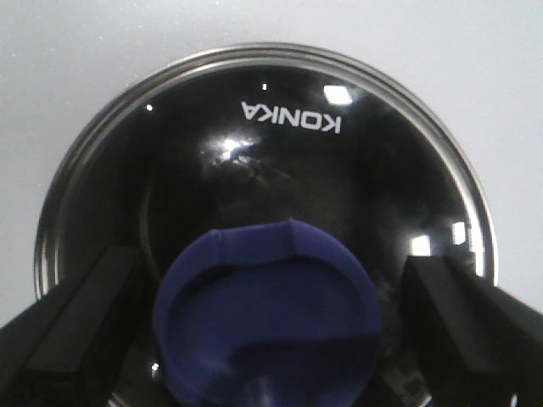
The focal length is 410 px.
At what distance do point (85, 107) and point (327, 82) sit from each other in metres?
0.157

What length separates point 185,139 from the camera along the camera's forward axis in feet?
0.492

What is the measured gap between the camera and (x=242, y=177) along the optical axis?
146 millimetres

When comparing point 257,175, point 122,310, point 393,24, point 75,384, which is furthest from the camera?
point 393,24

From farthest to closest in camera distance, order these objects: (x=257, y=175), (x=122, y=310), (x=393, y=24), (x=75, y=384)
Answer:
(x=393, y=24) > (x=257, y=175) > (x=122, y=310) > (x=75, y=384)

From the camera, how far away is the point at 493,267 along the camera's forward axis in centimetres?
15.4

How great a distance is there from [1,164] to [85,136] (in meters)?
0.124

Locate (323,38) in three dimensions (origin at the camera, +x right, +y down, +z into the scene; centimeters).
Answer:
(2.9, -8.3, 23.6)

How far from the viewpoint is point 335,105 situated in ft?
0.478

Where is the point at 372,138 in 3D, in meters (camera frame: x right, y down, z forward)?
(0.035, -0.016, 0.147)

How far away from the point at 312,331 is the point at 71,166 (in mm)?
107

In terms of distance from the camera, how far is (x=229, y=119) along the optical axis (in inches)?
5.78

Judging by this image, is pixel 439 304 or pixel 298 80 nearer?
pixel 439 304

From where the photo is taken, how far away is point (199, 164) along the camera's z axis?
0.488 ft

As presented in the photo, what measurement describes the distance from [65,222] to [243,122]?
77mm

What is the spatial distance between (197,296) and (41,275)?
0.080 metres

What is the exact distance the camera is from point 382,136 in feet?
0.482

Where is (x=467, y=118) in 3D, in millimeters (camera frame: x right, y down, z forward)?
(112, -38, 240)

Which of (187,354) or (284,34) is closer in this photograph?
(187,354)

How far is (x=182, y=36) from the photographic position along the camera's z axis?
0.778 feet

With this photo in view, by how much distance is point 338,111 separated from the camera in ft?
0.478

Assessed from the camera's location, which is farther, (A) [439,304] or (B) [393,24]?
(B) [393,24]
